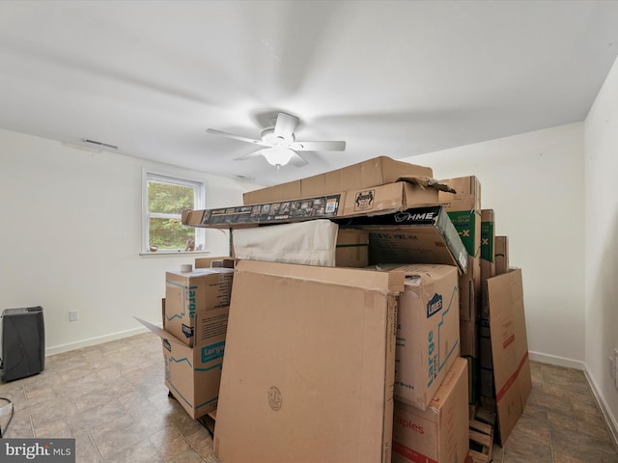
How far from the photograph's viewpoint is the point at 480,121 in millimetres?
2514

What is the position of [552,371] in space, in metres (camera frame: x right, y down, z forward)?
(2.28, 1.31, 2.45)

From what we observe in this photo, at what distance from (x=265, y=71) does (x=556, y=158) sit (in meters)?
2.95

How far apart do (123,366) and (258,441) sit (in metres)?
2.12

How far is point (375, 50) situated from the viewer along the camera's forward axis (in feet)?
5.17

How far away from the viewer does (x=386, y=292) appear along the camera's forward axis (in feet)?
2.98

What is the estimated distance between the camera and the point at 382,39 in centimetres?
149

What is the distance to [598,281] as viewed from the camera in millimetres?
2078

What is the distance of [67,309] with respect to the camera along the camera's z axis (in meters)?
2.96

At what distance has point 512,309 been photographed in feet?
6.12

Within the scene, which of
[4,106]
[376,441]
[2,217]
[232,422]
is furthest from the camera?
[2,217]

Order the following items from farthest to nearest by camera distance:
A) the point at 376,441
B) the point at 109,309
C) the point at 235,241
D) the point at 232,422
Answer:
the point at 109,309, the point at 235,241, the point at 232,422, the point at 376,441

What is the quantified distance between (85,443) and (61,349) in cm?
193

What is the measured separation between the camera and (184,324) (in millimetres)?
1673

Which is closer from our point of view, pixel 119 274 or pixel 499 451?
pixel 499 451

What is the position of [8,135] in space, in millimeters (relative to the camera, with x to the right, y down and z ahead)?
(-3050, -974, 2656)

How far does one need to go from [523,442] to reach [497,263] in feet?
3.66

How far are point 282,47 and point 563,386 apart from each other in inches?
132

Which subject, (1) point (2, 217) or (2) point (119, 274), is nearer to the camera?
(1) point (2, 217)

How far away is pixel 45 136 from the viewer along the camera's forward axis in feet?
9.20

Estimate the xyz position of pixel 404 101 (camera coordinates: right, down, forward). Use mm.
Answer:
(784, -1071, 2160)

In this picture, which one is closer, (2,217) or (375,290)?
(375,290)

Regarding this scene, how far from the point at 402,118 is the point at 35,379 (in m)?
4.05
